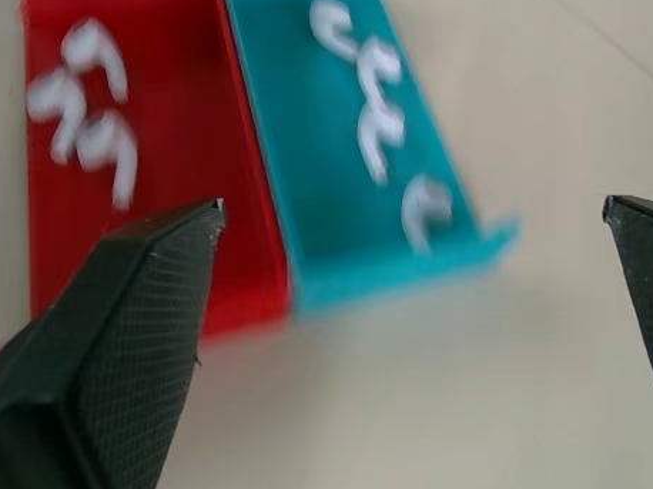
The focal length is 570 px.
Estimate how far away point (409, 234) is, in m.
0.200
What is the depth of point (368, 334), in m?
0.185
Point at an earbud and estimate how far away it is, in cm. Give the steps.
Position in the image: (87, 47)
Edges: (73, 26), (123, 102)
Span in pixels = √((123 - 73)² + (102 - 26)²) = 91 px
Actual span ≈ 3.7 cm
Distance from the camera = focal length · actual span / span in pixels = 570 · 3.7 / 91 = 23.2 cm
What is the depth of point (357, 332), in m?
0.185
